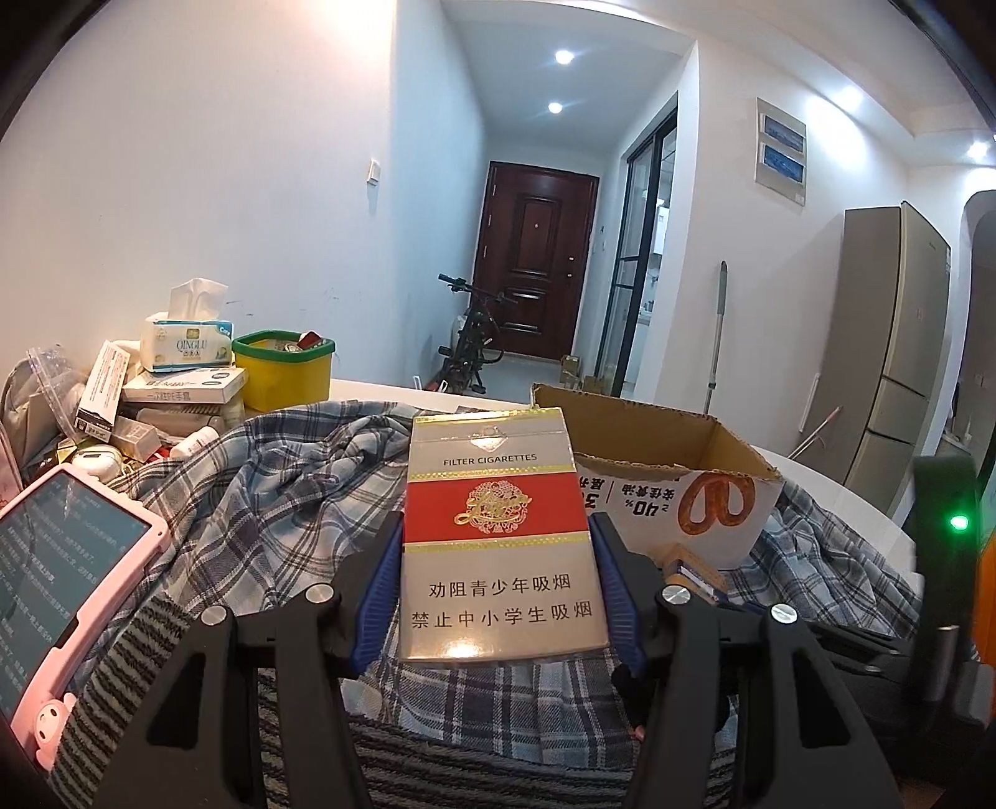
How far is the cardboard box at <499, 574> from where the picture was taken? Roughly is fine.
98 millimetres
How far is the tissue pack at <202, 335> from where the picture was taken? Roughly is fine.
380 millimetres
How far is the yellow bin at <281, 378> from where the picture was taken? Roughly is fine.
411 millimetres
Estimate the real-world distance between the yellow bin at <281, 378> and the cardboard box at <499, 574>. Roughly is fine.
418 millimetres
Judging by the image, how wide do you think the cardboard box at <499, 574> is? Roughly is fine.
53 millimetres
